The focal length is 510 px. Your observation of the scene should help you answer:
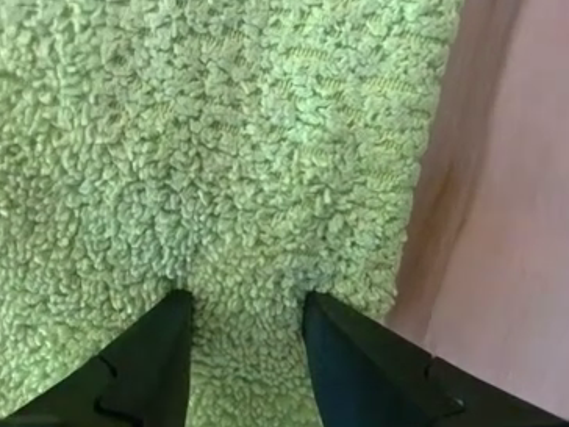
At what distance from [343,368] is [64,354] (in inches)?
2.34

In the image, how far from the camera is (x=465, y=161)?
3.84 inches

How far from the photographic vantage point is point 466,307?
105mm

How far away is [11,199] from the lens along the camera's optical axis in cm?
9.6

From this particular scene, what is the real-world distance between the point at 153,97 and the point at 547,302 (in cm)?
8.7

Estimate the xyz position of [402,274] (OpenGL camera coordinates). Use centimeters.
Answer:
(2.2, -1.2, -10.2)

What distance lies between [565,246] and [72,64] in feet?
0.327

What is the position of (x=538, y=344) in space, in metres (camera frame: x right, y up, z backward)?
(0.051, -0.027, -0.110)

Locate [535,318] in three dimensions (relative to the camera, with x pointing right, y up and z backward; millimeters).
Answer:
(49, -21, -108)

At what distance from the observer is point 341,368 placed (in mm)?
86

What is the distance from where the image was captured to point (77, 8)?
0.291 feet

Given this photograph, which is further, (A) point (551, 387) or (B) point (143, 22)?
(A) point (551, 387)

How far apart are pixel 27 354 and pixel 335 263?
0.224 feet

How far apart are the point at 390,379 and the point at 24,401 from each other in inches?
3.18

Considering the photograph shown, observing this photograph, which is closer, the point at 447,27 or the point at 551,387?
the point at 447,27

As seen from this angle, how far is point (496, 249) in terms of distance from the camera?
103mm

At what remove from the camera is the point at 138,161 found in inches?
3.76

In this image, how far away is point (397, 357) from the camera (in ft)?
0.253

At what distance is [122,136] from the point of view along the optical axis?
94 millimetres
